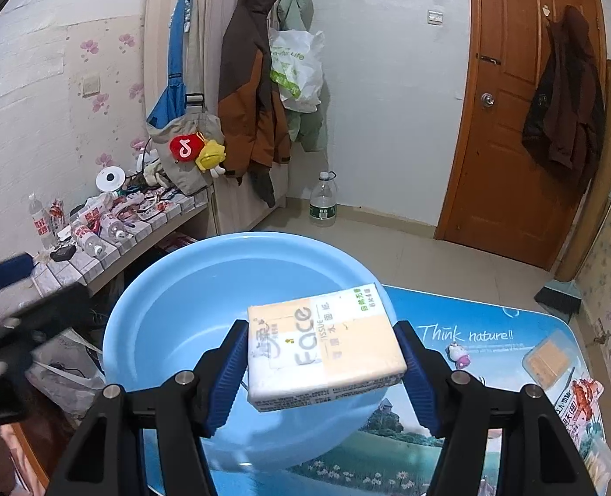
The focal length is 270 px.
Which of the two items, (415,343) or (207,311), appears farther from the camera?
(207,311)

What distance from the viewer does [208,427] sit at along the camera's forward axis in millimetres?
59

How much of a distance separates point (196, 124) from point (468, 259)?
1570mm

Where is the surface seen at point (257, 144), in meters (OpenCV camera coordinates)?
(-0.199, -0.419, 1.019)

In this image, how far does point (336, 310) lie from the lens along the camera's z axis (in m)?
0.115

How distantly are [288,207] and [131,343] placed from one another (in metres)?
1.702

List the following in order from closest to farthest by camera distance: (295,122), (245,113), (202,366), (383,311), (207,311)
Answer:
1. (202,366)
2. (383,311)
3. (207,311)
4. (245,113)
5. (295,122)

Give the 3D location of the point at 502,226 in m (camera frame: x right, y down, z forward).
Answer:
(1.201, -0.141, 1.313)

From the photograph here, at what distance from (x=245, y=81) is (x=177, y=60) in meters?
0.306

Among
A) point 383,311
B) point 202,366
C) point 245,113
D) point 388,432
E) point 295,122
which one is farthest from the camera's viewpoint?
point 295,122

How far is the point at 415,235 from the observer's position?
158.8 cm

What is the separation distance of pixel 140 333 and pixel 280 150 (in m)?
1.046

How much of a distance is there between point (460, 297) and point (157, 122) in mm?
1557

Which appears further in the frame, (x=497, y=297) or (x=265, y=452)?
(x=497, y=297)

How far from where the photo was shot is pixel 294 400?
0.306 feet

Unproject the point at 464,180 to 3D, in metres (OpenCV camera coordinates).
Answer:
(0.900, -0.393, 1.300)

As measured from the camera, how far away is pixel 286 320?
0.376 ft

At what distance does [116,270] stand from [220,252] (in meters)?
0.655

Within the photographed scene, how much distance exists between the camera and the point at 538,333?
0.283 meters

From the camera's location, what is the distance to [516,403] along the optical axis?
0.174 ft

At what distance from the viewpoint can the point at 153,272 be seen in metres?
0.261

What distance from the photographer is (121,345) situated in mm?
182

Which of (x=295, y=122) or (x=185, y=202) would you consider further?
(x=295, y=122)
